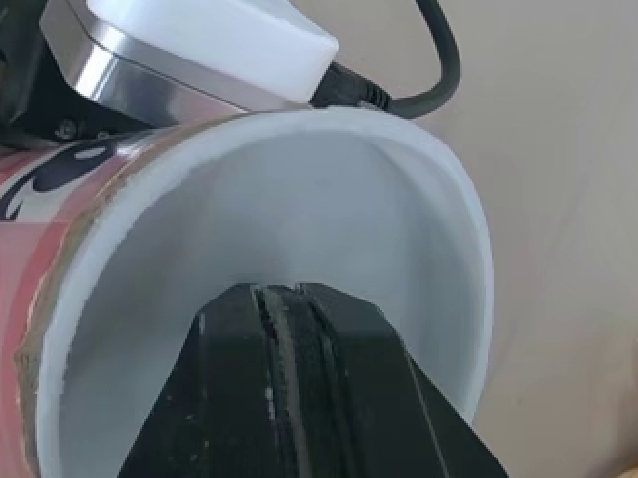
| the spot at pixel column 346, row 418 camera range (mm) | 67 |
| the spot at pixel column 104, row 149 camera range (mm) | 110 |
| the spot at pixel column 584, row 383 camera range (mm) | 391 |
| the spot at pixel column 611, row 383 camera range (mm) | 404 |
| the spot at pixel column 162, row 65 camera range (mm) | 127 |
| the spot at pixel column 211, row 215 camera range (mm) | 100 |
